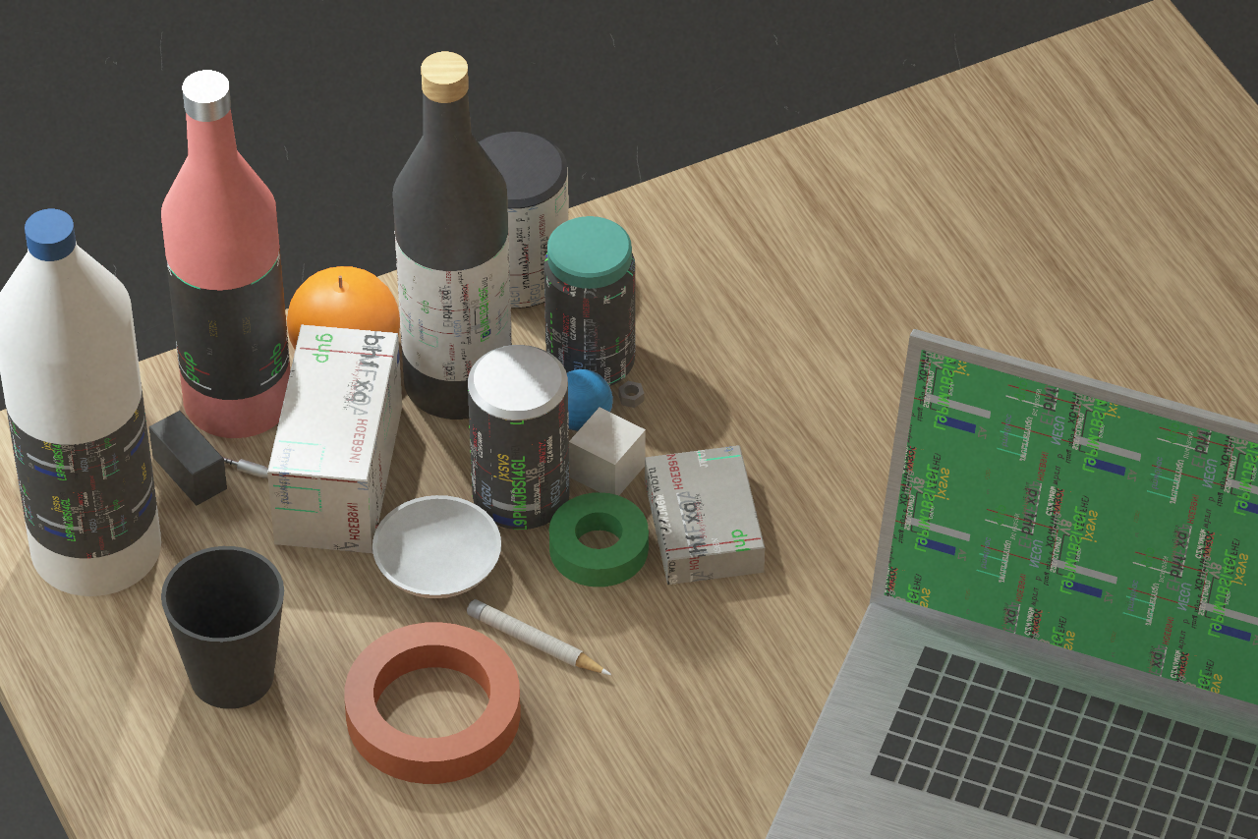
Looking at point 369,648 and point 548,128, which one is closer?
point 369,648

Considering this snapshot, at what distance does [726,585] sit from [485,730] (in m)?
0.212

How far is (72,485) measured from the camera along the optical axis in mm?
2769

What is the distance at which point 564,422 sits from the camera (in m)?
2.835

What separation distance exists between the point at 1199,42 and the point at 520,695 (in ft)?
2.590

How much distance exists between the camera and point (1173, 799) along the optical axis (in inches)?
107.52

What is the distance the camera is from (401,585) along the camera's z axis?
9.291 feet

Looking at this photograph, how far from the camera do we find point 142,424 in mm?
2777

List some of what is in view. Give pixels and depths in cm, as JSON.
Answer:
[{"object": "bottle", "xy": [77, 416], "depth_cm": 271.8}]

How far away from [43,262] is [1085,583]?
697mm

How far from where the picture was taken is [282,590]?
274.8 cm

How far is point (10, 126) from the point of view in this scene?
4.223m

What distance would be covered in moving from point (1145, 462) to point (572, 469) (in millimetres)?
423

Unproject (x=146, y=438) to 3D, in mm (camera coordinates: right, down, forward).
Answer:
(-315, 13, 2798)

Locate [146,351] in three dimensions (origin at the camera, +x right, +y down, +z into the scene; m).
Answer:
(-0.453, -0.064, 4.027)

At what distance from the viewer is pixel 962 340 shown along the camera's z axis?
300.6 centimetres

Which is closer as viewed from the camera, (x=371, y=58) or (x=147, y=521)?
(x=147, y=521)

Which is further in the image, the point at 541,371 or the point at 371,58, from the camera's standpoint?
the point at 371,58
